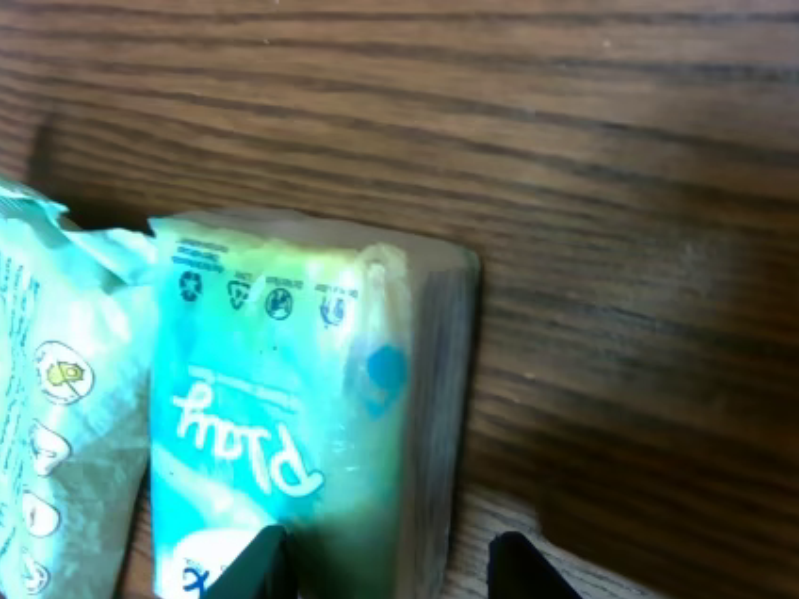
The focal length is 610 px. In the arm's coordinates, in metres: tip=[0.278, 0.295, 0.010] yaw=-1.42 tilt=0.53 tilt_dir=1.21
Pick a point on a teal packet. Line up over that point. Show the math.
Teal packet: pixel (315, 309)
Spot straight below the gripper: (408, 560)
Offset right in the picture: about -0.009 m
Offset up in the picture: about 0.040 m
Picture right, in the arm's axes = (cos(yaw), sin(yaw)) = (cos(-1.42), sin(-1.42)) = (0.150, -0.989)
Picture up, in the arm's axes = (-sin(yaw), cos(yaw)) = (0.989, 0.150)
Move = offset right * picture right + offset up * picture up = -0.009 * (0.150, -0.989) + 0.040 * (0.989, 0.150) = (0.038, 0.015) m
Target = tip + move = (0.278, 0.295) + (0.038, 0.015) = (0.316, 0.310) m
Distance to move = sqrt(0.038^2 + 0.015^2) = 0.041 m
Lined up to begin with (within 0.02 m)? 0.041 >= 0.02, so no
